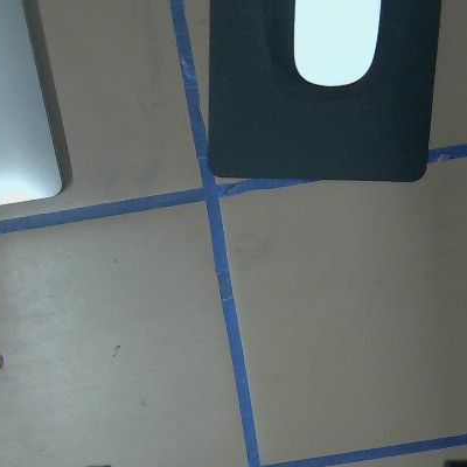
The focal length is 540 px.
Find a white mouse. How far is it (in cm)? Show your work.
Pixel: (334, 29)
Edge pixels: (294, 43), (376, 43)
Size in the image = 376 − 294 = 82 px
Real size ≈ 5.7 cm
Distance = focal length × real size / size in the image = 540 × 5.7 / 82 = 37.5 cm
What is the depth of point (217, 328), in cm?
43.6
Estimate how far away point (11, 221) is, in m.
0.414
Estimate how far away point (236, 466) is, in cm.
46.4
